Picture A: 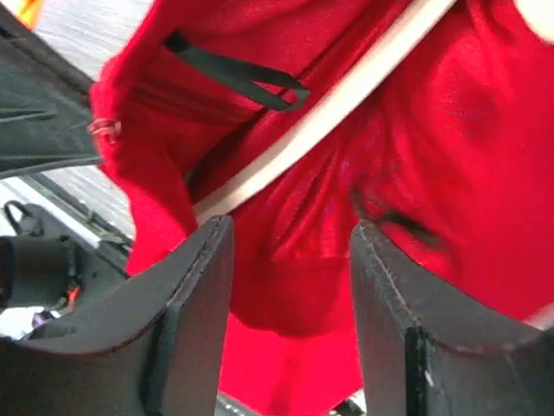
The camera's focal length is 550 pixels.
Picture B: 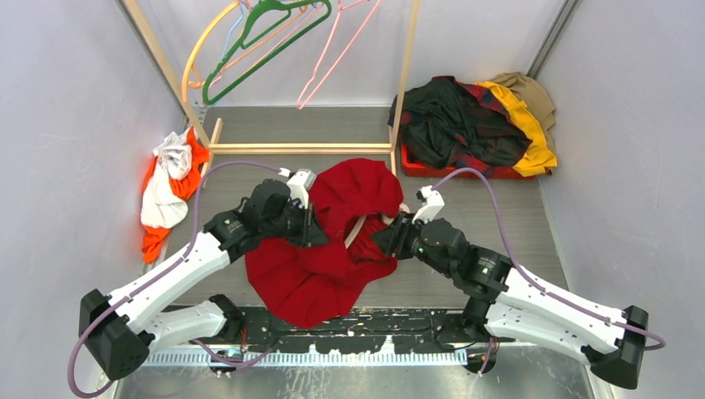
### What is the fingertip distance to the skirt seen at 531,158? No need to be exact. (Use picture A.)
It measures 7 in.

